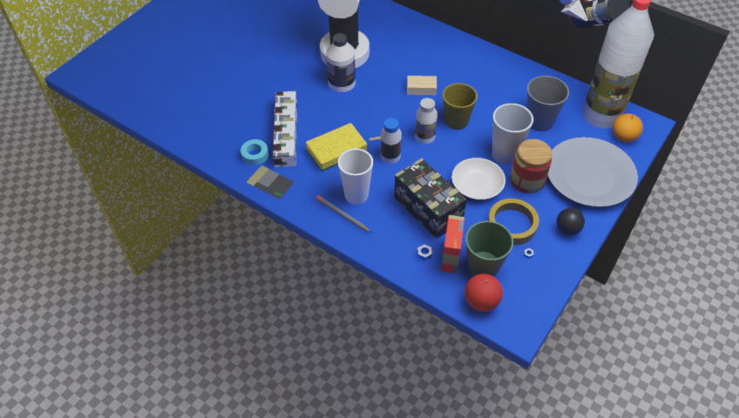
Not the pixel distance, the real one: how far is the can at (600,12) from the cup at (510,139), in m? No need to be exact. Number only.
0.3
What distance is the can at (600,12) from the camera at, in m? No need to be exact. Number only.
1.5
Measured from the camera, is the spot at pixel (391,50) farther than the bottle at (426,122)?
yes
From the camera, how far is the spot at pixel (515,174), in m? No need to be exact. Number only.
1.5
How far into the scene is the cup at (510,139), counting from the camera, in m? No need to be exact. Number only.
1.5
Is it the box at (285,129) or the spot at pixel (591,401) that's closer to the camera?
box at (285,129)
How do the spot at pixel (225,366) and the spot at pixel (423,176) compare, which is closer to the camera?
spot at pixel (423,176)
